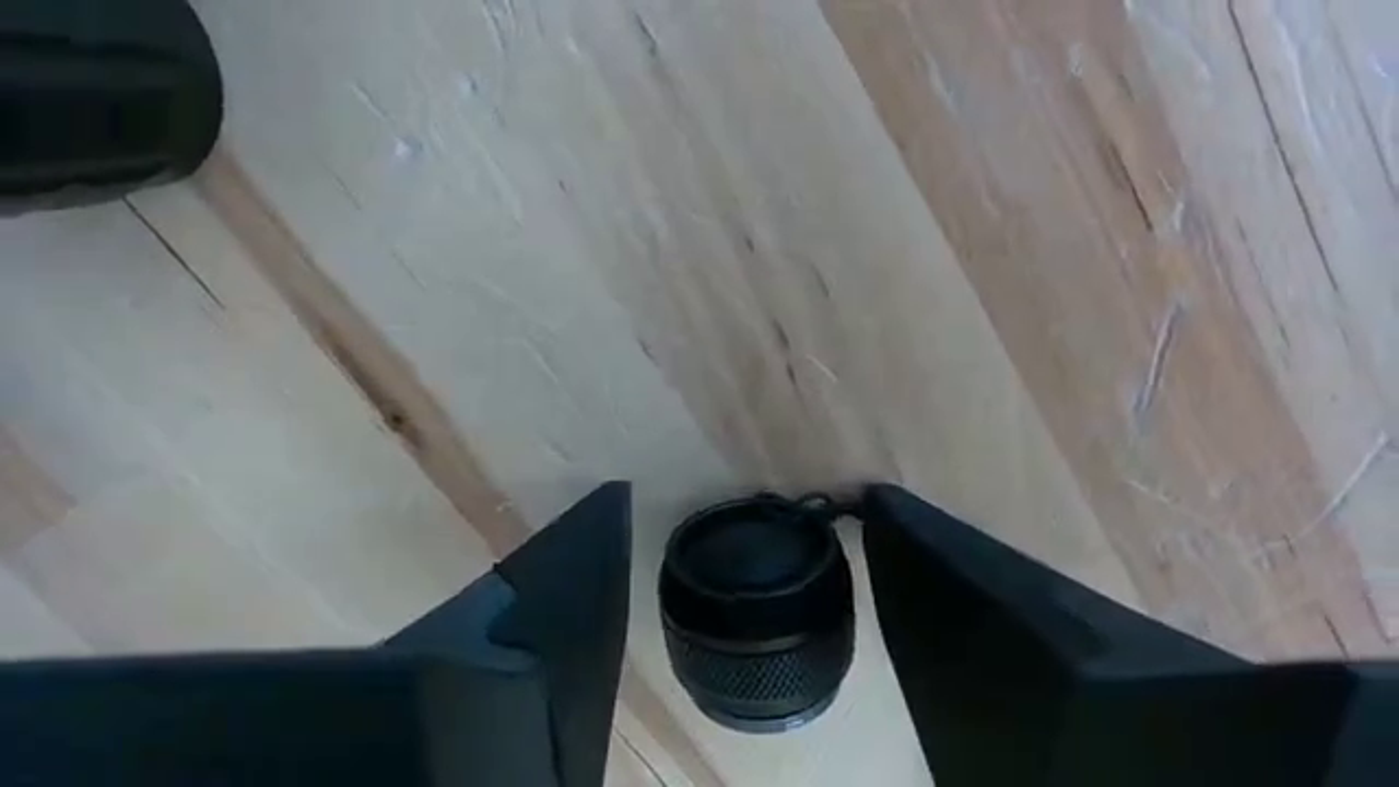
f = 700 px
The estimated width of the black ribbed cap is 30 millimetres.
The black ribbed cap appears at a camera distance of 105 millimetres.
